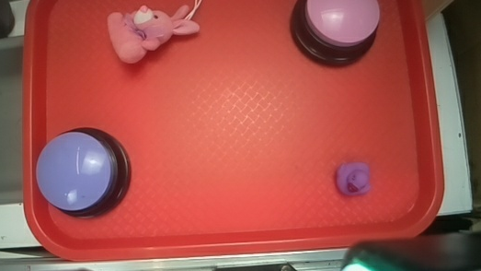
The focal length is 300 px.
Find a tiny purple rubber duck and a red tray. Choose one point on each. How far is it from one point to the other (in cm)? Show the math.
Tiny purple rubber duck: at (353, 178), depth ≈ 28.0 cm
Red tray: at (245, 130), depth ≈ 29.8 cm
Difference across the image ≈ 11.0 cm
Depth difference = 29.8 − 28.0 = 1.8 cm
Total distance = √(difference across the image² + depth difference²) = √(11.0² + 1.8²) = 11.1 cm
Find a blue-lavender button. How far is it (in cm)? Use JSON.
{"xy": [78, 173], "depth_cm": 25.6}
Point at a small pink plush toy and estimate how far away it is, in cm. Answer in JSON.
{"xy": [146, 29], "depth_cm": 27.5}
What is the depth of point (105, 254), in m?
0.276
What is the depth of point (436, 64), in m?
0.316
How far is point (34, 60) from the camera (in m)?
0.286
